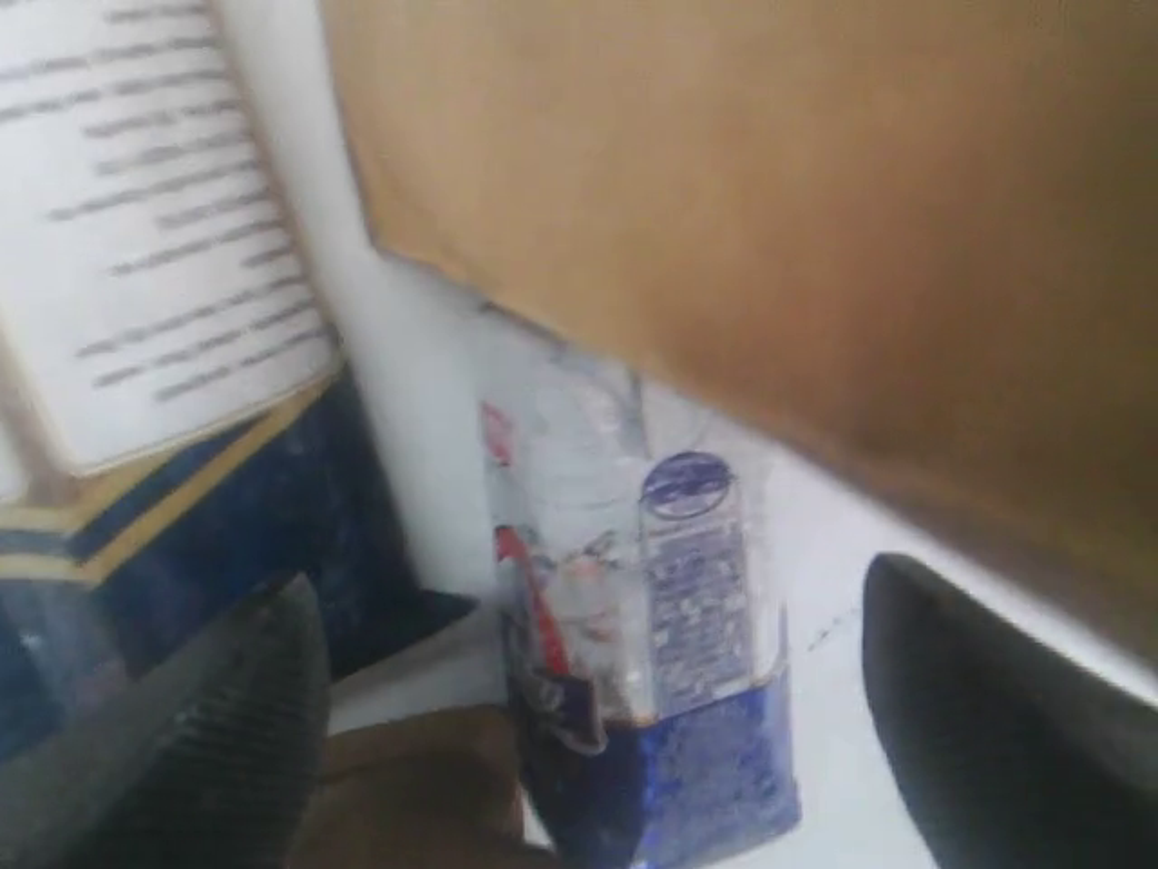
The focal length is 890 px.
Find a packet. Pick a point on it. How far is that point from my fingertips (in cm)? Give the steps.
Where the fingertips would meet: pixel (588, 646), depth ≈ 12.0 cm
Packet: pixel (645, 632), depth ≈ 14.5 cm
Forward = object depth − fingertip depth = 14.5 − 12.0 = 2.5 cm
Right of the fingertips ≈ 1.0 cm
Down from the fingertips ≈ 0.5 cm
Straight-line distance = √(forward² + right² + down²) = √(2.5² + 1.0² + 0.5²) = 2.7 cm
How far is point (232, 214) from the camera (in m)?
0.14
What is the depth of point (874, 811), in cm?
24.1
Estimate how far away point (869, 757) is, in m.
0.24
